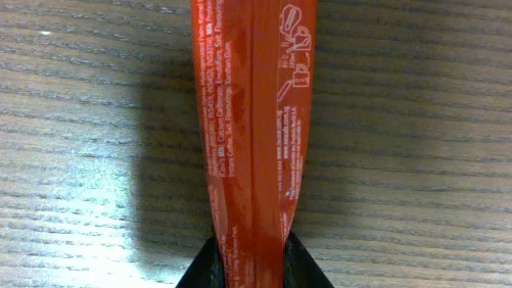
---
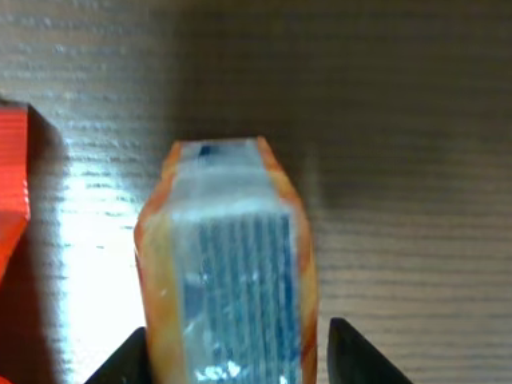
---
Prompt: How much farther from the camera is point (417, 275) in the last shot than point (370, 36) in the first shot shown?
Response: 4.8 cm

